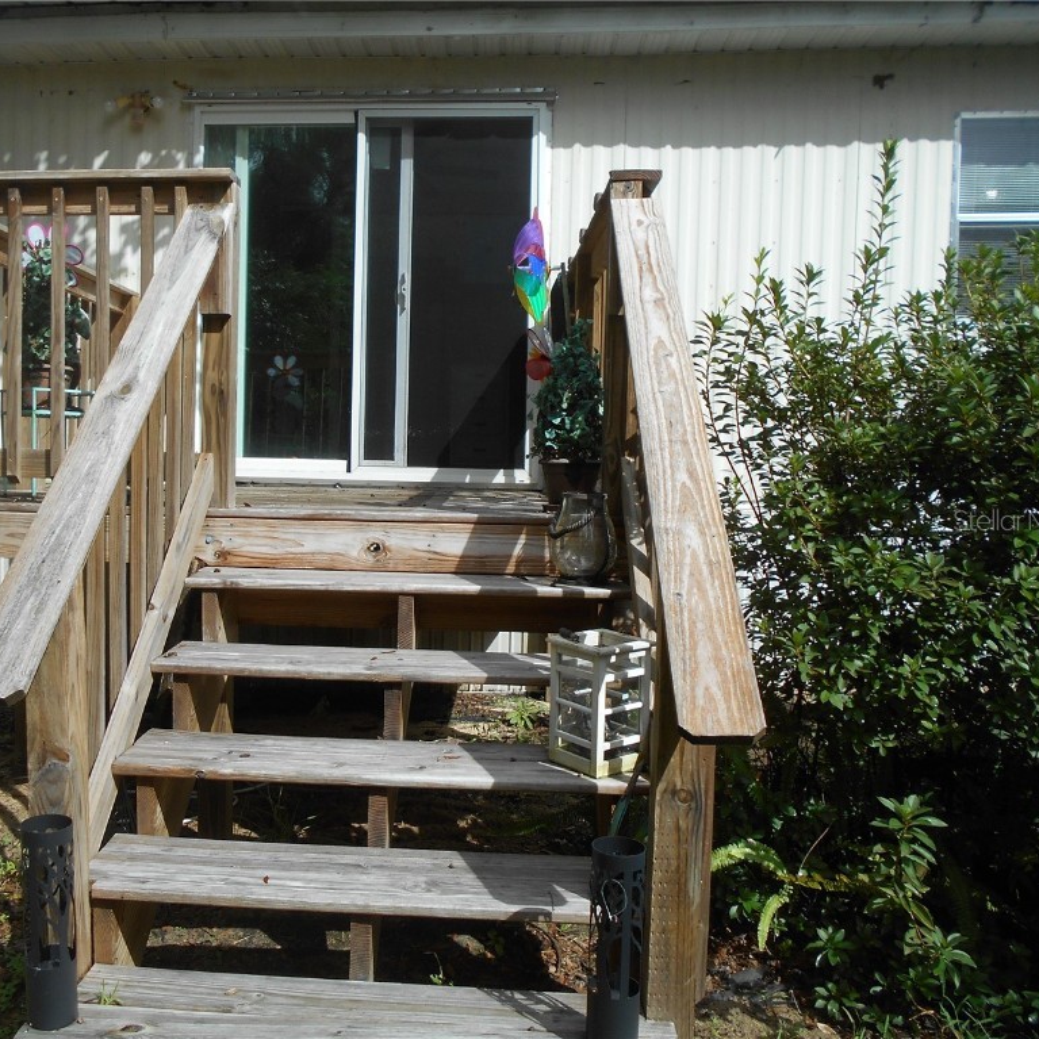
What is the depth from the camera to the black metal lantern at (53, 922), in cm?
200.9
